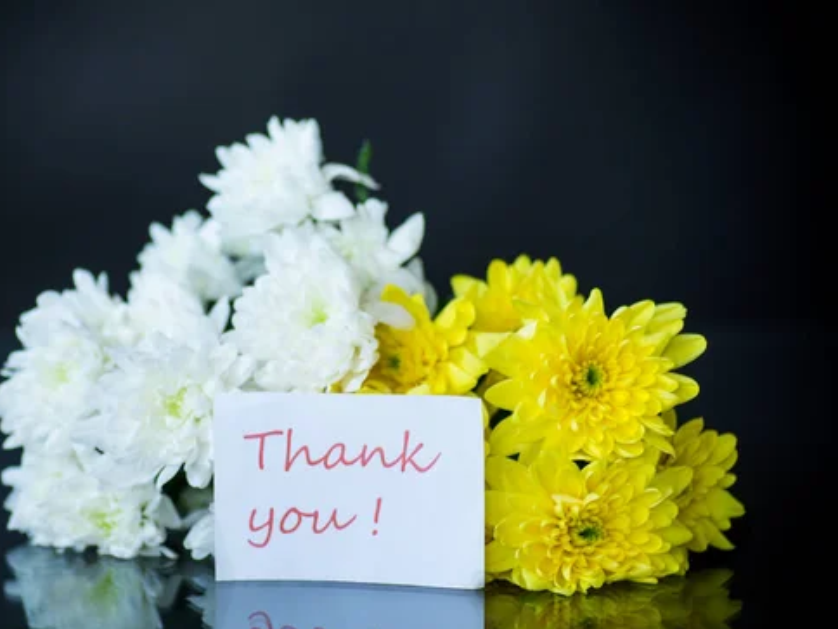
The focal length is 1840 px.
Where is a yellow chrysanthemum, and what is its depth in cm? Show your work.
Position in the image: (593, 380)
Opposite edges: (494, 406), (703, 349)
Size in pixels = √((703 - 494)² + (406 - 349)²) = 217 px
Actual size ≈ 6.8 cm
Depth = focal length × actual size / size in pixels = 1840 × 6.8 / 217 = 57.7 cm
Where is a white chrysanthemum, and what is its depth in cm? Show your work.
Position in the image: (58, 364)
Opposite edges: (12, 447), (103, 274)
Size in pixels = √((103 - 12)² + (447 - 274)²) = 195 px
Actual size ≈ 6.8 cm
Depth = focal length × actual size / size in pixels = 1840 × 6.8 / 195 = 64.2 cm
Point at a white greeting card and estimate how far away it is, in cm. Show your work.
Position in the image: (350, 487)
Opposite edges: (215, 480), (482, 498)
Size in pixels = √((482 - 215)² + (498 - 480)²) = 268 px
Actual size ≈ 8.6 cm
Depth = focal length × actual size / size in pixels = 1840 × 8.6 / 268 = 59.0 cm
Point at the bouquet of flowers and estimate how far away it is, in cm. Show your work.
Position in the image: (357, 337)
Opposite edges: (19, 331), (731, 435)
Size in pixels = √((731 - 19)² + (435 - 331)²) = 720 px
Actual size ≈ 23.9 cm
Depth = focal length × actual size / size in pixels = 1840 × 23.9 / 720 = 61.1 cm
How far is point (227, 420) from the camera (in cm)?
59.5
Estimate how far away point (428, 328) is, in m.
0.631
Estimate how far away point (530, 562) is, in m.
0.578
